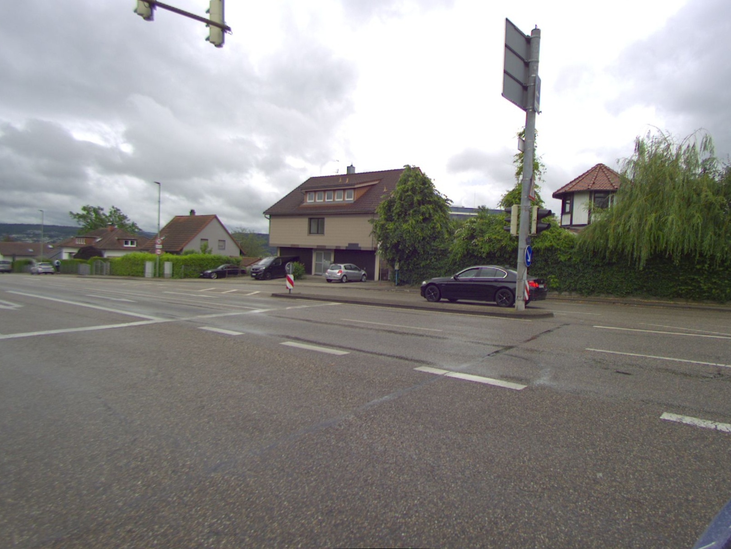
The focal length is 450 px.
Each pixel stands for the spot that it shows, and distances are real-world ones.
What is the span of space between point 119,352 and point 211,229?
48.7 metres

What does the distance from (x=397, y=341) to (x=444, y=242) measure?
68.3ft

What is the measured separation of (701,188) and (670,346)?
1551 centimetres

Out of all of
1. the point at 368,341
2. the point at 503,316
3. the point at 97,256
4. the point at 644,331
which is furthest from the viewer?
the point at 97,256

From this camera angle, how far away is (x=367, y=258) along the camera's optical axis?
39.3 m

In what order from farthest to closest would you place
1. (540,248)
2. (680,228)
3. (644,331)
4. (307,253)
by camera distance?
1. (307,253)
2. (540,248)
3. (680,228)
4. (644,331)

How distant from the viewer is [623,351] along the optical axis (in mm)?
7360

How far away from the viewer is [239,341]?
8.53 metres

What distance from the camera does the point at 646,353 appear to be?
7.17 m

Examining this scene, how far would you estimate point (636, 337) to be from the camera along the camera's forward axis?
8.69 m

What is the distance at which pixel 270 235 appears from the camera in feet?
151

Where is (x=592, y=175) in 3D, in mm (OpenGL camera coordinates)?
(14585, 6130, -28488)

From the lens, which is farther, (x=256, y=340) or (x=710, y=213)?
(x=710, y=213)

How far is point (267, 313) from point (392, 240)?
1636 centimetres

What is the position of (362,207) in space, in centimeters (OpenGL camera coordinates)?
(-23, 541, -3786)

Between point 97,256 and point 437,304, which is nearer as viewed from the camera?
point 437,304

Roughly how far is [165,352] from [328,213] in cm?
3381

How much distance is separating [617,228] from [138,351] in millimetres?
20483

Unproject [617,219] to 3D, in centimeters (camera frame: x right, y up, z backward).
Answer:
(1180, 249, -2072)

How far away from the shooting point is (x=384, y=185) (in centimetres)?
4039

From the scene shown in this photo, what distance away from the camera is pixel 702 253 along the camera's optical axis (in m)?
19.2

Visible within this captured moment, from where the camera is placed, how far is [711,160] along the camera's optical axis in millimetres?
20668
